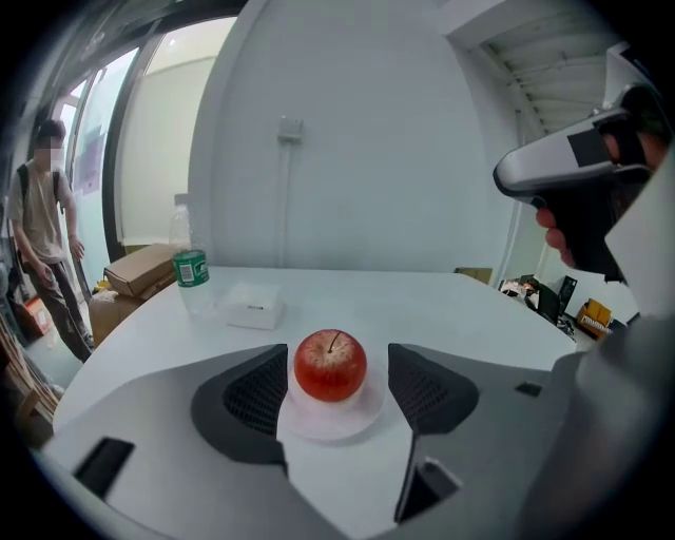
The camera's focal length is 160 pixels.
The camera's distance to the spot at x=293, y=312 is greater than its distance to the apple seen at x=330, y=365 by 18 centimeters.
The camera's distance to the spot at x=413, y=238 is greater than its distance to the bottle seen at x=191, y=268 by 51 centimeters.
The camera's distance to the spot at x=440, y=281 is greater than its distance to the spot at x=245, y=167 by 12 centimeters.
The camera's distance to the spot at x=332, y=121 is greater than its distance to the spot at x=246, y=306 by 23 centimeters.
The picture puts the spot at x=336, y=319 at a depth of 32 centimeters.
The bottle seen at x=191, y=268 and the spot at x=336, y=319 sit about 29 centimeters from each other.
